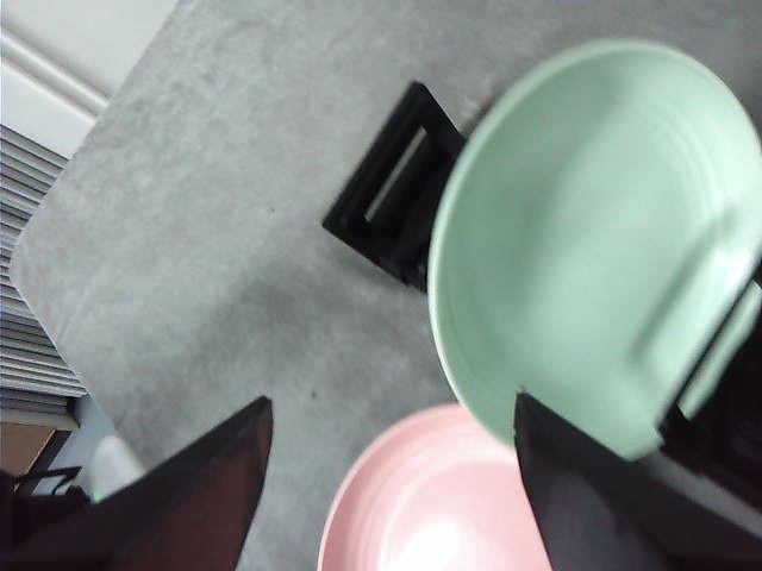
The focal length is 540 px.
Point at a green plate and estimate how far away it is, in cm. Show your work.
Pixel: (597, 240)
Edges: (490, 429), (689, 58)
Size in pixels = sqrt((689 - 490)^2 + (429 - 58)^2) = 421 px
Real size ≈ 19.4 cm
Distance = focal length * real size / size in pixels = 540 * 19.4 / 421 = 24.9 cm
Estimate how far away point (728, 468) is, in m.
0.274
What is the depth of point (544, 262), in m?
0.268
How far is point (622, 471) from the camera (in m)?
0.085
